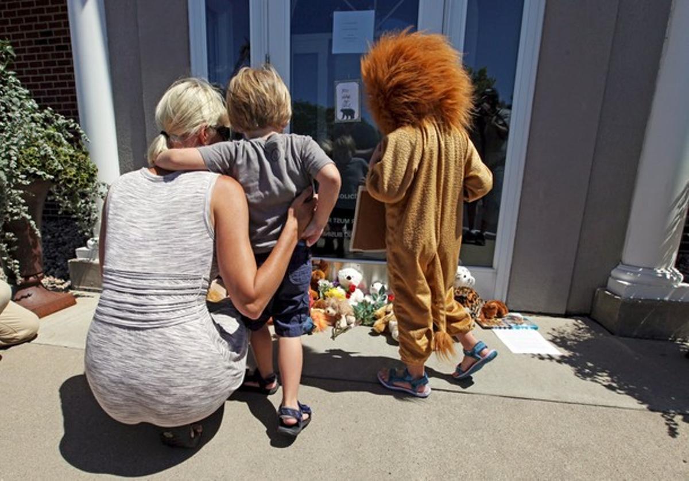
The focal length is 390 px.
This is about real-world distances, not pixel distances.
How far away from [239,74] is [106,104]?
2315 millimetres

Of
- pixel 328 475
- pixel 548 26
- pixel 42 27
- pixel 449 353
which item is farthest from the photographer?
pixel 42 27

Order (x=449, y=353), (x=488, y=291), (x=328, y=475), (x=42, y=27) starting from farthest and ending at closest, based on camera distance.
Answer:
(x=42, y=27) → (x=488, y=291) → (x=449, y=353) → (x=328, y=475)

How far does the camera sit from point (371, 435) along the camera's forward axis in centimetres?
185

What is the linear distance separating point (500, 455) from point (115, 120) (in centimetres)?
373

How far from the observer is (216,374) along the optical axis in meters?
1.57

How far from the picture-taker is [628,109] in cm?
287

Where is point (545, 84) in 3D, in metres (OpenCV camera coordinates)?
(1.48, -1.15, 2.89)

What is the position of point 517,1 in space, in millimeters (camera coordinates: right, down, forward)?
(1292, -1783, 2936)

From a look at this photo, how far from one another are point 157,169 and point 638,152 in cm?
323

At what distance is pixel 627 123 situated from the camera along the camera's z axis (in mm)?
2887

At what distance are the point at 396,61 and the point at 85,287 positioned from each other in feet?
11.2

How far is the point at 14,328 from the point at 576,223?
13.2 feet

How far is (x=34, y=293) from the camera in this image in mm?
3047

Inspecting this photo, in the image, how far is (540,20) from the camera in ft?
9.30

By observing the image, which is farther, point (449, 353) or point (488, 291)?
point (488, 291)

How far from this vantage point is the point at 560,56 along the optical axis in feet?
9.29

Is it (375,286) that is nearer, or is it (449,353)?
(449,353)

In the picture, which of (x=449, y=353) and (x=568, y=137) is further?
(x=568, y=137)

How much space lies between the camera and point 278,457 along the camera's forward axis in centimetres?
171

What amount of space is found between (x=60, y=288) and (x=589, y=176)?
15.3 ft

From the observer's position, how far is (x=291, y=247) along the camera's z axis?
1665mm

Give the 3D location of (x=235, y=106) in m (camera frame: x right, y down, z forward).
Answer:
(-0.46, -0.57, 1.67)
